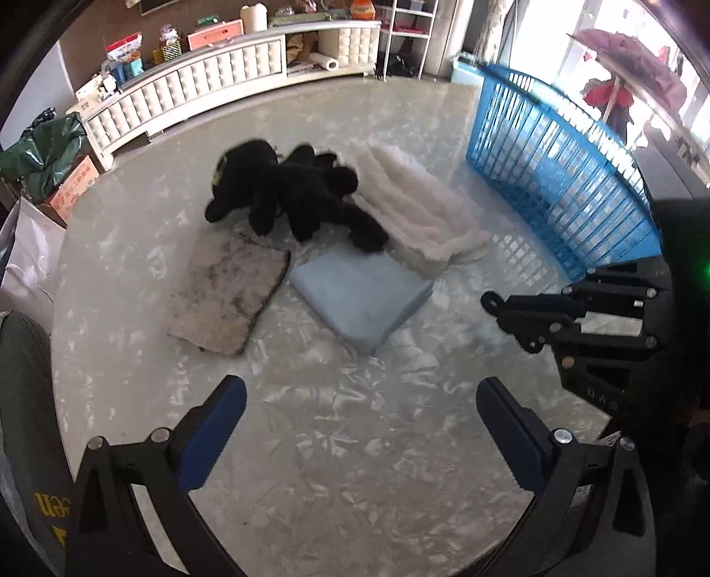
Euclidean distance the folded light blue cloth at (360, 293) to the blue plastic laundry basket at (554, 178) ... 19.8 cm
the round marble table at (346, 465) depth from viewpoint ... 14.6 cm
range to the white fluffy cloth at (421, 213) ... 20.8 cm
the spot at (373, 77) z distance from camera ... 129.6 cm
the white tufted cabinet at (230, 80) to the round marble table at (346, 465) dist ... 156.8 cm
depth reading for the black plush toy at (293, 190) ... 18.0 cm
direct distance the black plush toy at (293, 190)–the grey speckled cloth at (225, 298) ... 9.0 cm
